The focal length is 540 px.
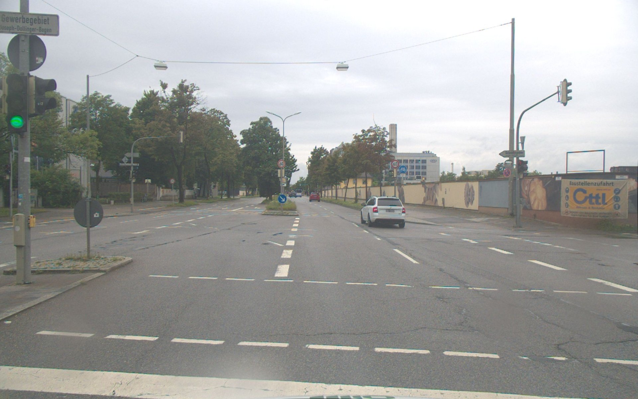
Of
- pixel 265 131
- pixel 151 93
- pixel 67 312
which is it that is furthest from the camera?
pixel 151 93

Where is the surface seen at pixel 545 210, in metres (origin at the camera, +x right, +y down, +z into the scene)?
(11.89, 0.75, 28.84)

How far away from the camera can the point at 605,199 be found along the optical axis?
25.3m

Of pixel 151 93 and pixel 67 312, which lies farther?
pixel 151 93

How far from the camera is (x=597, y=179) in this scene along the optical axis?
83.2 feet

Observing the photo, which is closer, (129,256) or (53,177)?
(129,256)

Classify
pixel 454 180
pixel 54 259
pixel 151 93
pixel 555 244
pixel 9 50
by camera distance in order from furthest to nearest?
pixel 151 93
pixel 454 180
pixel 555 244
pixel 54 259
pixel 9 50

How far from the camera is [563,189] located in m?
27.0

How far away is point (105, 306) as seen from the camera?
23.3ft

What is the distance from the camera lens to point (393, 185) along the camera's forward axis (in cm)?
6999

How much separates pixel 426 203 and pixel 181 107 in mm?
29612

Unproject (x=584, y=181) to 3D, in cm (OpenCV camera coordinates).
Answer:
(1246, -67, 2568)

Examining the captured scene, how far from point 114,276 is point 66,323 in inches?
137

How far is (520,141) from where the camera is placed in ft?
87.3

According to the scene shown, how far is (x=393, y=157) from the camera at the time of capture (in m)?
45.7

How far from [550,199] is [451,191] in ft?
55.6

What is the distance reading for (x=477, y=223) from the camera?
2921cm

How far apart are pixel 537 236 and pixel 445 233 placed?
361cm

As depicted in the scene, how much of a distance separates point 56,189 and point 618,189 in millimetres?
42525

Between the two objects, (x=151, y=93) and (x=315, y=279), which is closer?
(x=315, y=279)

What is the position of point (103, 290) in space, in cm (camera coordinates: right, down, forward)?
(-333, 136, 810)

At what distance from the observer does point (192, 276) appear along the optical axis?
986cm

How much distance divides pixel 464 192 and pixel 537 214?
39.8 feet
